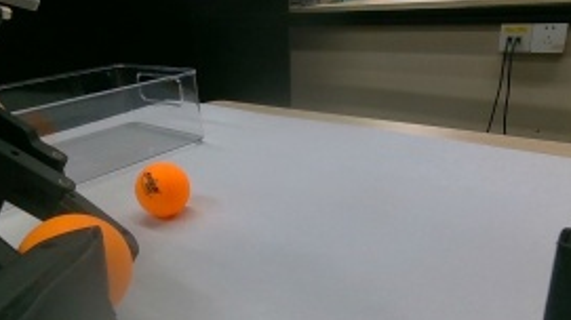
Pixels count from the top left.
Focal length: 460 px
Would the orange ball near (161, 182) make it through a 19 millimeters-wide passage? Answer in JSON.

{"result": false}

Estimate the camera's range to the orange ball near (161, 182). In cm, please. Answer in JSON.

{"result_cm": 32.3}

